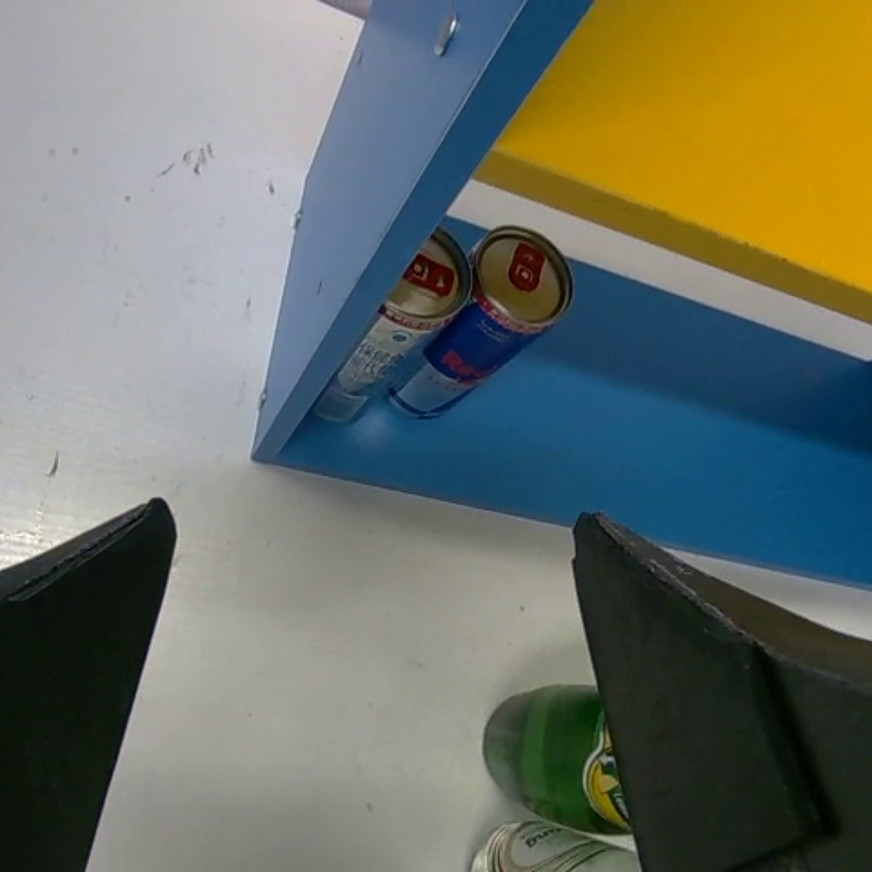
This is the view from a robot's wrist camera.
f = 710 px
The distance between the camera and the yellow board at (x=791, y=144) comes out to 0.206m.
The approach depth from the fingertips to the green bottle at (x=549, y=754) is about 0.020m.
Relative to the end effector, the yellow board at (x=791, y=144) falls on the right.
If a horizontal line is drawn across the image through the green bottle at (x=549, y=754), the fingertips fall above it.
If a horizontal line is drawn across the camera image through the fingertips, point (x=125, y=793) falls below it.
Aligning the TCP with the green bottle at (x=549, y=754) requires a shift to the right.
